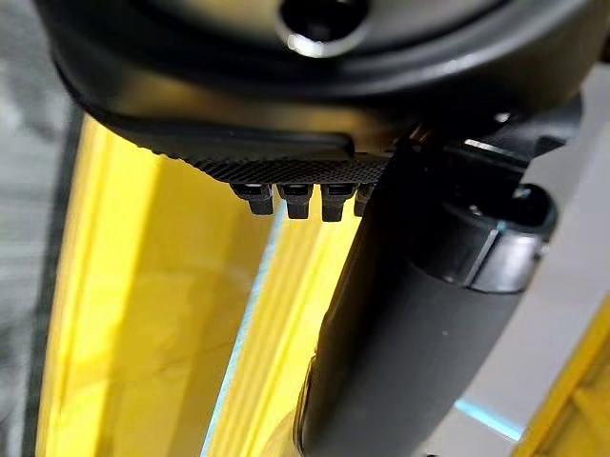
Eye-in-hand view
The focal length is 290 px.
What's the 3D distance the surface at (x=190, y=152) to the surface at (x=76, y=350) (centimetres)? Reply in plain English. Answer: The distance is about 62.9 centimetres.
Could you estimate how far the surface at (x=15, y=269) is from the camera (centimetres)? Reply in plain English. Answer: I'd estimate 55.2 centimetres.
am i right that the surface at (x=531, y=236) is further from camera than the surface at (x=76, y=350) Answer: no
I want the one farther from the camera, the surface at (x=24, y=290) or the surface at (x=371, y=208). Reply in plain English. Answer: The surface at (x=24, y=290) is the farther one.
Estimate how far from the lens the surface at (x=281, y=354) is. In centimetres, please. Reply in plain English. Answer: Looks like 27.2 centimetres.
